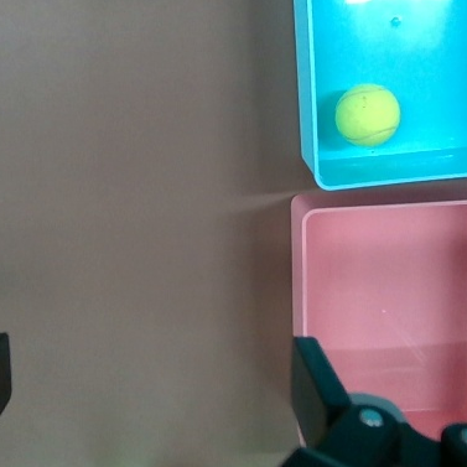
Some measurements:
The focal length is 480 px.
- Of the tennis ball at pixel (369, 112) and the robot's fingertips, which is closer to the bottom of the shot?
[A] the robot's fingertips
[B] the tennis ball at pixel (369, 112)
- A
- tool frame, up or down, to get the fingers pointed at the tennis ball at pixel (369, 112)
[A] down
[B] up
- B
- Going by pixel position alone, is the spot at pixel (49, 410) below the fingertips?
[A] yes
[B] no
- A
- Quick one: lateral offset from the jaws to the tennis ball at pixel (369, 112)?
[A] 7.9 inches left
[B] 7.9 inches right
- B
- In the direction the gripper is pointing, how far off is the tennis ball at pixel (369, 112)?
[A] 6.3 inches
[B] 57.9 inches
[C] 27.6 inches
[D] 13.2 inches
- D
